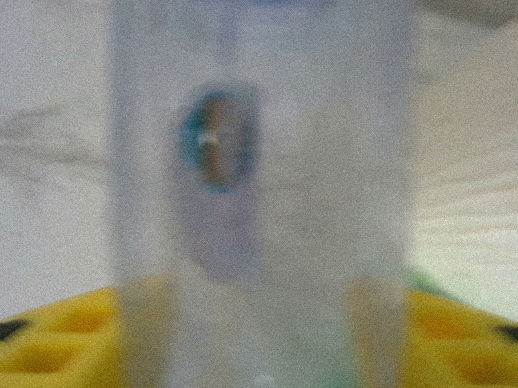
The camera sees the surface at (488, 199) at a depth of 169 millimetres.
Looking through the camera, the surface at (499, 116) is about 163 millimetres away.
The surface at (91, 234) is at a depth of 229 millimetres.
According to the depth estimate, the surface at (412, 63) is 323 millimetres from the camera.
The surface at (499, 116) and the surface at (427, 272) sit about 132 millimetres from each other.
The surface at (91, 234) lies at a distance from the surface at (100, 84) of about 117 millimetres.
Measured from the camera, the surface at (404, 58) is 319 millimetres away.
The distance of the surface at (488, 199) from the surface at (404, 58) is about 207 millimetres.
